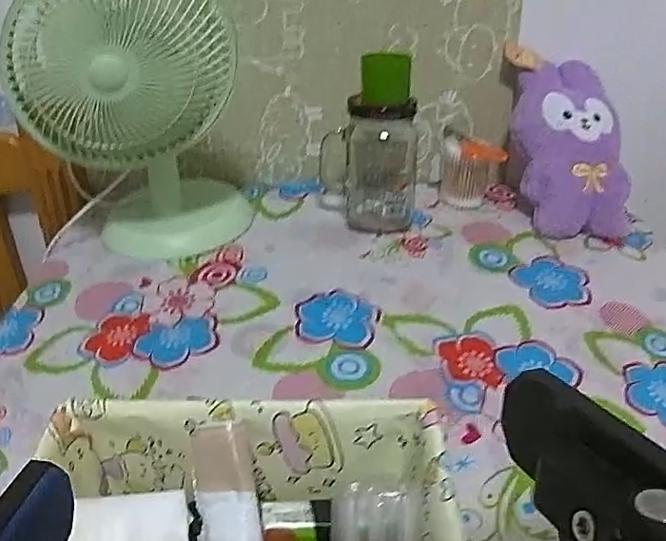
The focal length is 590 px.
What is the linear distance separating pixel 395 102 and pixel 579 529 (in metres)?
0.539

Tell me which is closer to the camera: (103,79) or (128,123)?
(103,79)

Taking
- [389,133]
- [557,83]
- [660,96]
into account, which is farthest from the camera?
[660,96]

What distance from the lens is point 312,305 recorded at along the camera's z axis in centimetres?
52.0

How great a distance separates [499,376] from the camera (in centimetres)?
43.7

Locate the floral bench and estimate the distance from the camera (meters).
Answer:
(401,300), 0.525 meters

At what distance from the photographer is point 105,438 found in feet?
0.935

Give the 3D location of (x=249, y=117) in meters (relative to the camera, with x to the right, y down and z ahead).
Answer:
(-0.103, -0.192, 0.709)

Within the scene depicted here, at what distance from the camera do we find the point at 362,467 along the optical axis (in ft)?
0.962

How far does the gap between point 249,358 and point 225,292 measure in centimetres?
9.9

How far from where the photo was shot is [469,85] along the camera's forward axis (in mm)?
691

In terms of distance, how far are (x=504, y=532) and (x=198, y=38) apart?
43.6 centimetres

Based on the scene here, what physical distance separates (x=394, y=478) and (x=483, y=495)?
0.275 ft

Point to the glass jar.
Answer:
(382, 177)

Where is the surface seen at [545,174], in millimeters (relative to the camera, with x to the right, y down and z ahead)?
(238, -109, 620)

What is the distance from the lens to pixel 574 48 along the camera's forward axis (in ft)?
2.174

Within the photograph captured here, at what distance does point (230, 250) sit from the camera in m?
0.604

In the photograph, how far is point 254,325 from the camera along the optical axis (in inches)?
19.53

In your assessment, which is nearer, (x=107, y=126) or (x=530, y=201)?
(x=107, y=126)
